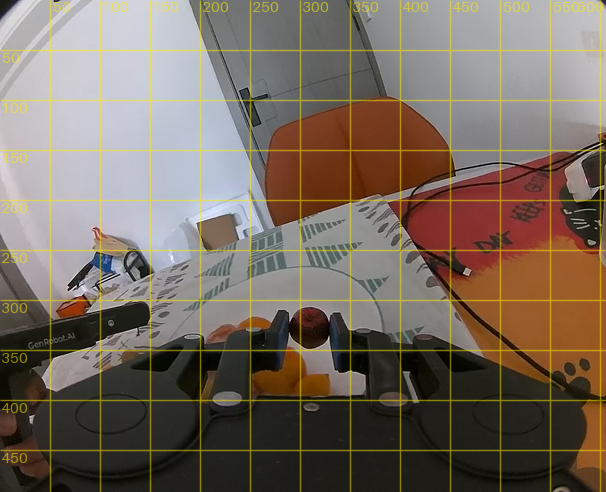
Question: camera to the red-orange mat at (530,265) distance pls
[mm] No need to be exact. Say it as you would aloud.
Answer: Two hundred twenty-seven millimetres.

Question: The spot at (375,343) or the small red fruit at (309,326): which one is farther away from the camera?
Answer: The small red fruit at (309,326).

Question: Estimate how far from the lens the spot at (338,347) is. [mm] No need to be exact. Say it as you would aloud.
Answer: Ninety-nine millimetres.

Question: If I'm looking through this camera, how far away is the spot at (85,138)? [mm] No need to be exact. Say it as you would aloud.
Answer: One thousand three hundred thirty-eight millimetres.

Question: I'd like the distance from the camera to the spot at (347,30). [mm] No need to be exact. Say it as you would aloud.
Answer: One thousand two hundred forty-two millimetres.

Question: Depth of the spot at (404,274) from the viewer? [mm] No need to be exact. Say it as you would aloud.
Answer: Two hundred sixty-seven millimetres.

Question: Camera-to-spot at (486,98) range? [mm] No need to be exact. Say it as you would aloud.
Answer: Six hundred forty-eight millimetres.

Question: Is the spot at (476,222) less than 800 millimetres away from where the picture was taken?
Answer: Yes.

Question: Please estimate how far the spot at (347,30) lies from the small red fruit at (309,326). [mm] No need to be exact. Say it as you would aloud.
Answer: One thousand seven hundred sixteen millimetres.

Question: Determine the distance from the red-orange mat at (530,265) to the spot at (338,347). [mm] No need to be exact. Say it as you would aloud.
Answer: Two hundred fifty-one millimetres.

